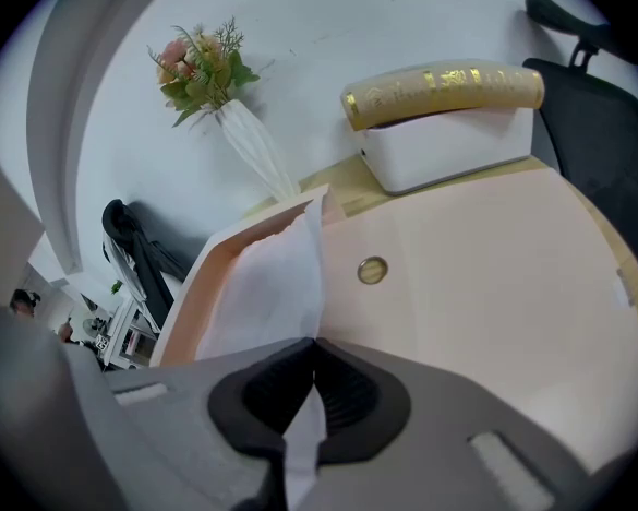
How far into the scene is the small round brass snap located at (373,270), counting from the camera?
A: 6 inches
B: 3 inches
A

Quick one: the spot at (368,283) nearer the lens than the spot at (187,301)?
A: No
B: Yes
B

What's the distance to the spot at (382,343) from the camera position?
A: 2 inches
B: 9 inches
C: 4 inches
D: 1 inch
C

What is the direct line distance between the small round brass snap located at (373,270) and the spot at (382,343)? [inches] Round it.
3 inches

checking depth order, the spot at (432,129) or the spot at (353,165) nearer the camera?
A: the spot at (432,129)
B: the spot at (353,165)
A

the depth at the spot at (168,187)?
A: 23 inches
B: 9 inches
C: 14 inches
C

